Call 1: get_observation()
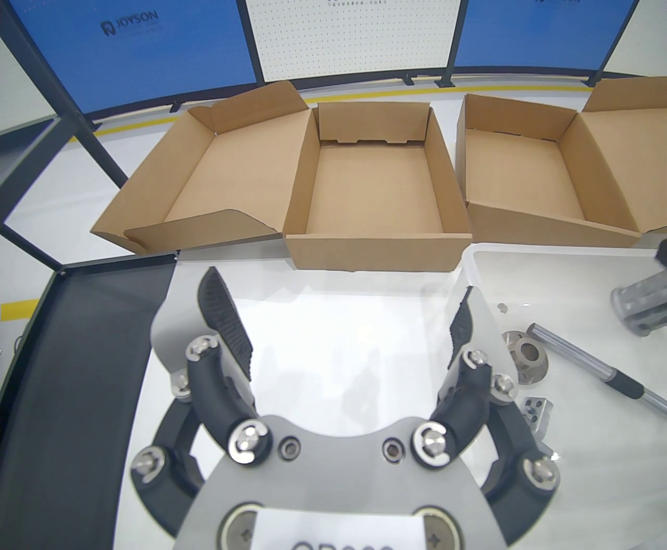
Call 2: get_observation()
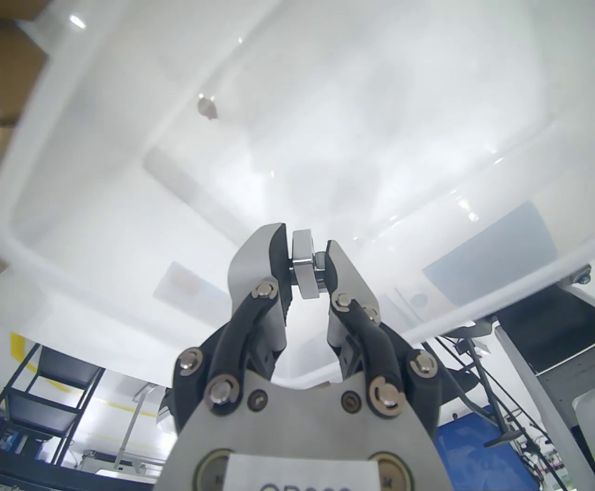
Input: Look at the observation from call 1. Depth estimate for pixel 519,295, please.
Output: The depth at pixel 519,295 is 11.5 inches.
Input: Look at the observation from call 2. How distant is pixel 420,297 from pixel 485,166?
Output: The real-world distance between pixel 485,166 and pixel 420,297 is approximately 5.8 inches.
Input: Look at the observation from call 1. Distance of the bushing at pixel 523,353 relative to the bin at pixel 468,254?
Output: The distance from the bin at pixel 468,254 to the bushing at pixel 523,353 is 5.3 inches.
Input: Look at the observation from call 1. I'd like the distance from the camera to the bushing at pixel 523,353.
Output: From the lens, the bushing at pixel 523,353 is about 10.2 inches away.
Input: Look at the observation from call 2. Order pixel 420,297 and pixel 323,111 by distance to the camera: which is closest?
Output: Of pixel 420,297 and pixel 323,111, the camera is closer to pixel 323,111.
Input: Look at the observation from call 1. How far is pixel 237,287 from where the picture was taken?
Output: From the lens, pixel 237,287 is about 13.0 inches away.
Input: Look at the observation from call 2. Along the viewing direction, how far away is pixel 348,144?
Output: Looking through the camera, pixel 348,144 is about 6.1 inches away.
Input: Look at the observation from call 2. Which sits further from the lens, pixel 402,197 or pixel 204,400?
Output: In terms of distance to the camera, between pixel 204,400 and pixel 402,197 the larger belongs to pixel 402,197.
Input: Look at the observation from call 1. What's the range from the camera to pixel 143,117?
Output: Measured from the camera, pixel 143,117 is 60.1 inches away.
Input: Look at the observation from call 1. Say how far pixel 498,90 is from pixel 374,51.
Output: Pixel 374,51 lies at a distance from pixel 498,90 of about 35.1 inches.
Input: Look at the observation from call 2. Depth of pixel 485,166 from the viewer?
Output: Along the camera's viewing axis, pixel 485,166 is 6.6 inches out.
